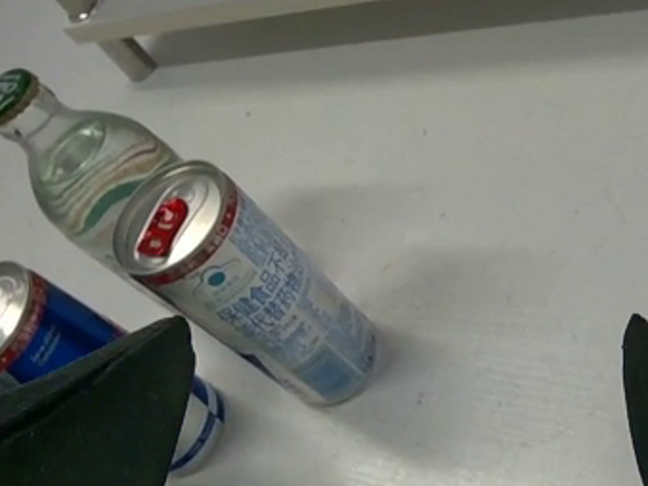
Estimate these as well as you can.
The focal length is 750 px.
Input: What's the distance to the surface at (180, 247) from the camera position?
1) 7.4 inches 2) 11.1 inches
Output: 2)
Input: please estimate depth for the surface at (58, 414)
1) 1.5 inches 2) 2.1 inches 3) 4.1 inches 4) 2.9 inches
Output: 3)
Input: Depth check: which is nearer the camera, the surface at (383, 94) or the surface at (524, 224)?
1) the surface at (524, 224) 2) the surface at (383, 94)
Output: 1)
